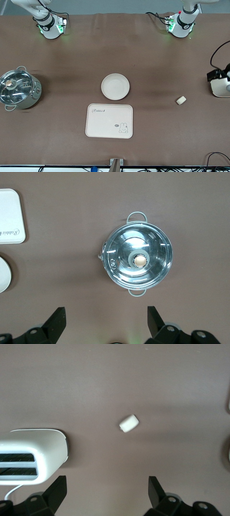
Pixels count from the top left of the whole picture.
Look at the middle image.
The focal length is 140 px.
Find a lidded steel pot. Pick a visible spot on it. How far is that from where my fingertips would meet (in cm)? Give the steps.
Where the fingertips would meet: at (106, 309), depth: about 16.4 cm
Lidded steel pot: at (137, 259), depth: about 43.5 cm
Ahead = object depth - fingertip depth = 43.5 - 16.4 = 27.1 cm
Right of the fingertips: about 7.7 cm
Down from the fingertips: about -5.8 cm
Straight-line distance = sqrt(ahead^2 + right^2 + down^2) = sqrt(27.1^2 + 7.7^2 + (-5.8)^2) = 28.8 cm
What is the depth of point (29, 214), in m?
0.585
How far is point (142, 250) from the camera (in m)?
0.453
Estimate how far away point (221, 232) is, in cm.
58.9
